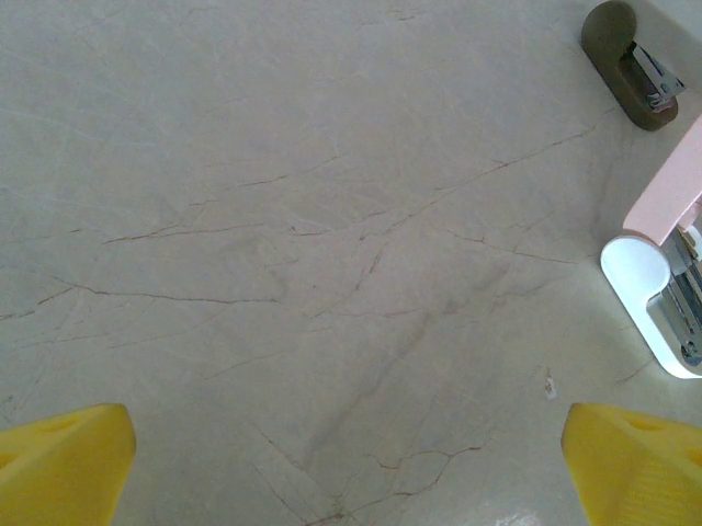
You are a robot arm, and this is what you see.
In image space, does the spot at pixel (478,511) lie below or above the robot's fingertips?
below

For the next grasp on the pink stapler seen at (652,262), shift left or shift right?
right

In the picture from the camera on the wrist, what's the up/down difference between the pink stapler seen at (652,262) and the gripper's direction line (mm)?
up by 2

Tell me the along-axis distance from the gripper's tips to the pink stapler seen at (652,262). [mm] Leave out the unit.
77

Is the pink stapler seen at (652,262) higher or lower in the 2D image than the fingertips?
higher

